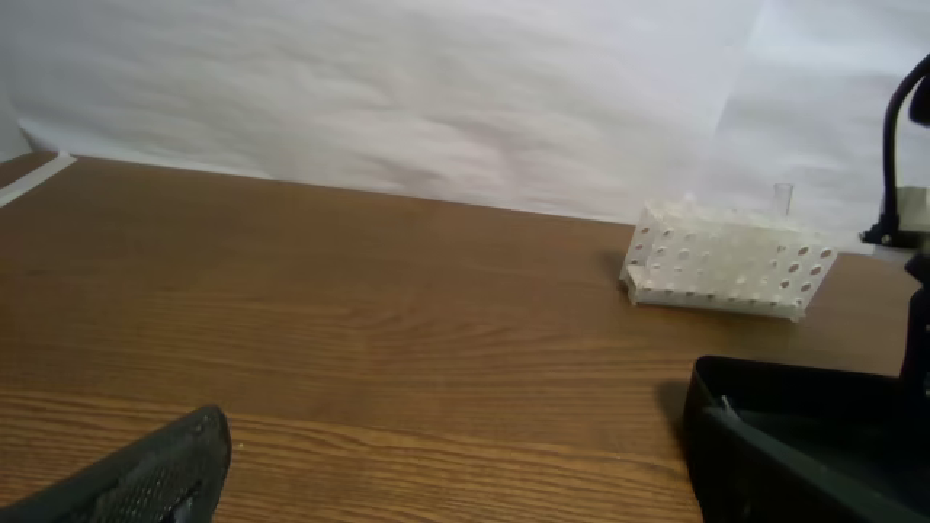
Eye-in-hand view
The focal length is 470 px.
Estimate how far the rack located at (727,259) sits to the left or right of the gripper tips.

Right 24.0 cm

Tell me whether the jaws would still fall short of the rack located at (727,259) once pushed 15 cm along their axis.

Yes

